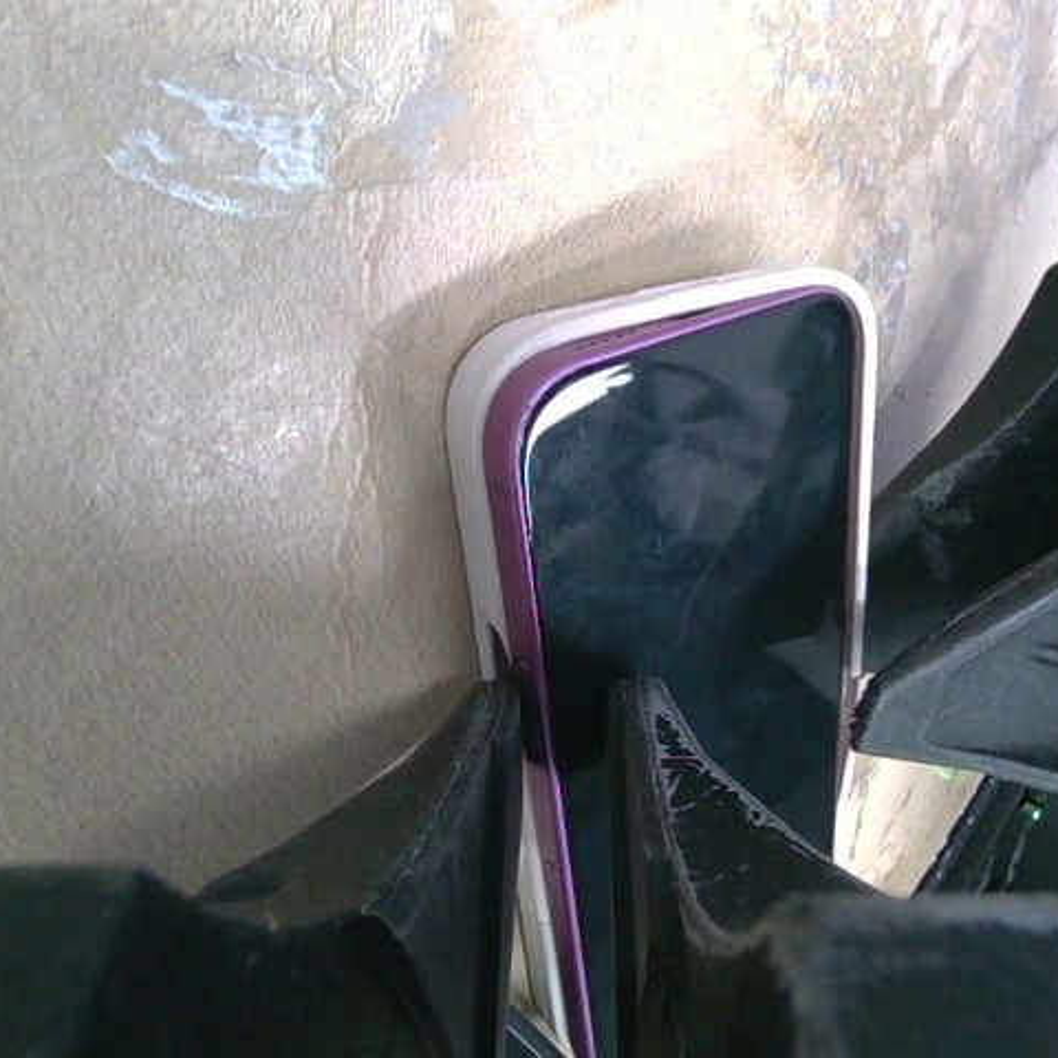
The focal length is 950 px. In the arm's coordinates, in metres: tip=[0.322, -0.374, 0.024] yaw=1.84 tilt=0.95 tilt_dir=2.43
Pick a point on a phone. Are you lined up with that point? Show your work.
Phone: pixel (657, 408)
Where the gripper would land if it went straight down: (573, 698)
Error right in the picture ≈ 0.010 m
Error up in the picture ≈ 0.045 m
Picture right, in the arm's axes = (cos(yaw), sin(yaw)) = (cos(1.84), sin(1.84)) = (-0.266, 0.964)
Picture up, in the arm's axes = (-sin(yaw), cos(yaw)) = (-0.964, -0.266)
Move = error right · picture right + error up · picture up = 0.010 · (-0.266, 0.964) + 0.045 · (-0.964, -0.266) = (-0.046, -0.002) m
Goal = tip + move = (0.322, -0.374) + (-0.046, -0.002) = (0.276, -0.376) m
Length of the move = √((-0.046)² + (-0.002)²) = 0.046 m
Lined up (within 0.02 m)? 0.046 ≥ 0.02, so no
